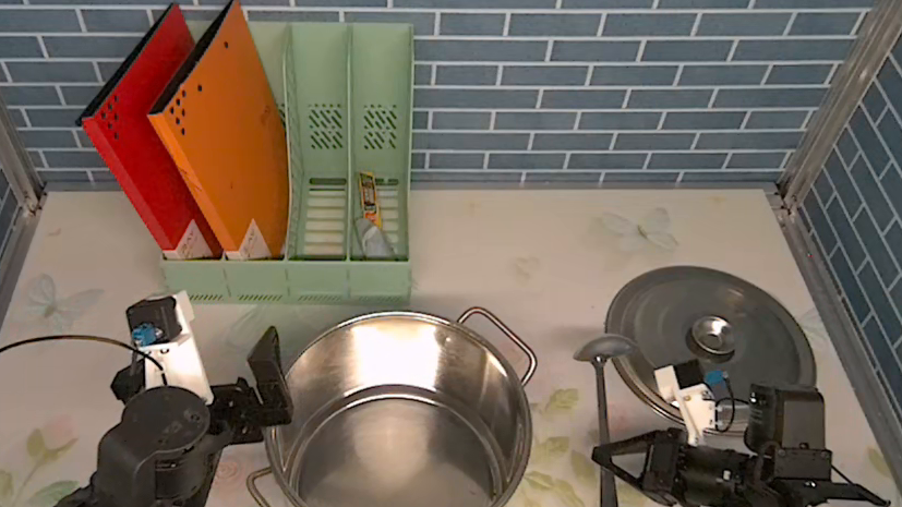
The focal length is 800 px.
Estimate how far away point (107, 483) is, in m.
0.523
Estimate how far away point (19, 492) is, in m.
0.922
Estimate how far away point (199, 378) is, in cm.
62.3
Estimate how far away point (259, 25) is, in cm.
104.5
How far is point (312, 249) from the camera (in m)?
1.146
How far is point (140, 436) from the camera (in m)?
0.515
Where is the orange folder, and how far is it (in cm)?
(221, 122), 90.9 cm
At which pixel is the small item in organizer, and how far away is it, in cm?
(375, 239), 114.7 cm
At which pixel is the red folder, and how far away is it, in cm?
(119, 116), 90.6 cm
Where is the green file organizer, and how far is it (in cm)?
(347, 94), 110.6 cm
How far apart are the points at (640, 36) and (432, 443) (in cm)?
60.2
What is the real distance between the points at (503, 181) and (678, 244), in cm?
28.0
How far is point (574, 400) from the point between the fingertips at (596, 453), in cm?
14.2
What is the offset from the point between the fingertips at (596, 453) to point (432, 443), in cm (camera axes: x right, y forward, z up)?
-17.0, 9.4, -1.1
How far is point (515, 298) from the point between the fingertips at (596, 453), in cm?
29.0
